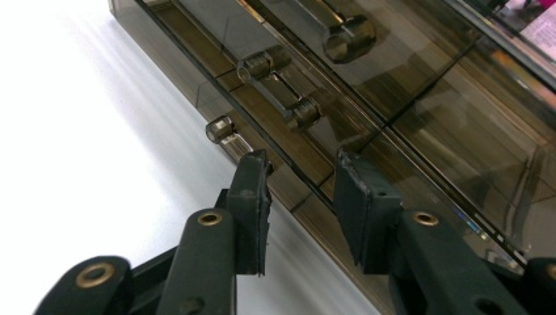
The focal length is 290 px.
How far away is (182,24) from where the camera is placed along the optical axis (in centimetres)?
11.2

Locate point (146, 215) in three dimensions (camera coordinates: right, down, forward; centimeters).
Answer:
(-5.6, 2.5, 12.0)

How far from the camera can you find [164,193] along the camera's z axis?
0.418 ft

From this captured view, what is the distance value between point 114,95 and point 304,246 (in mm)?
120

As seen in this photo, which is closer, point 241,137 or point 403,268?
point 403,268

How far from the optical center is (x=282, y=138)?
0.10m

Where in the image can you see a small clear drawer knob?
(222,129)

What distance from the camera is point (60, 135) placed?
12.5cm

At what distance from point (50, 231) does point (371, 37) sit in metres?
0.13

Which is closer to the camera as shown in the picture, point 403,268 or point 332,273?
point 403,268

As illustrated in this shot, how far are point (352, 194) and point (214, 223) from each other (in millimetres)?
37

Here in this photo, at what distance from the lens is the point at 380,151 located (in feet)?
0.27

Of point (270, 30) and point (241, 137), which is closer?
point (270, 30)

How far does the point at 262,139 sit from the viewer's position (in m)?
0.11

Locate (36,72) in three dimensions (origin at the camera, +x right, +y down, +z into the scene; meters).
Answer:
(-0.116, -0.040, 0.136)

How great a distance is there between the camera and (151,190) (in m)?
0.13

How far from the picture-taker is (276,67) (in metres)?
0.09

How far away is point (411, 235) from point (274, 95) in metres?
0.05
